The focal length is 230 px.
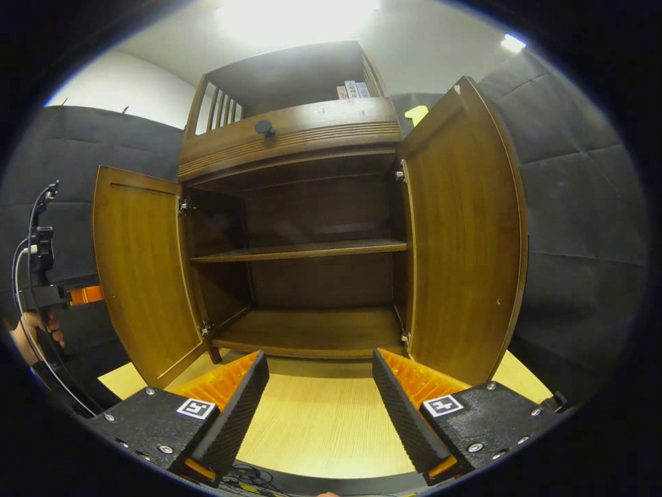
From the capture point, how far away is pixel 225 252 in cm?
56.9

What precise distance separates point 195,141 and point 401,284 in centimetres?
71.2

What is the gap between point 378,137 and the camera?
386 millimetres

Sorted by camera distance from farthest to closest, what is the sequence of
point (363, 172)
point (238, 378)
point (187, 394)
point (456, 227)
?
point (363, 172)
point (456, 227)
point (238, 378)
point (187, 394)

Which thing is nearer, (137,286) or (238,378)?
(238,378)

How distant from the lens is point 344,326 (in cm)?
62.3

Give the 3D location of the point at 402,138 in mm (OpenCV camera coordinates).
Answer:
(148, -254, 382)

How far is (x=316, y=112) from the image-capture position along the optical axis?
15.85 inches

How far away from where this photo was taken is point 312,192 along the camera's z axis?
2.401 ft

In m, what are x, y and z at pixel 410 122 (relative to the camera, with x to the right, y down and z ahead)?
(0.464, -0.812, 1.009)

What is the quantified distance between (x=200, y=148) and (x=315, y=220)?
0.453 m

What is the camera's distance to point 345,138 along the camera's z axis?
1.296ft

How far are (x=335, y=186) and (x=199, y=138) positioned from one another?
464 mm

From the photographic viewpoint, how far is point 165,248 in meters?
0.408

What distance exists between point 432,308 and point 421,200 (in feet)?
0.711

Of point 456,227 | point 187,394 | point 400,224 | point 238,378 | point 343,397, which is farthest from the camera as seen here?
point 400,224

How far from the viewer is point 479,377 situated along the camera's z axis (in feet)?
0.552

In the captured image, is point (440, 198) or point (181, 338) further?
point (181, 338)

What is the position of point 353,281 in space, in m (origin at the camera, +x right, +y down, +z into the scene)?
(0.081, 0.136, 0.781)

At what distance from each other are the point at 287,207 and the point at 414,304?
0.542m

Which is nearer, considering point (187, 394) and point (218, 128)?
point (187, 394)

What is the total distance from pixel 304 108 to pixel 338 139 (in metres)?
0.137

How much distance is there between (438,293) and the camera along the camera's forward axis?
1.063 feet
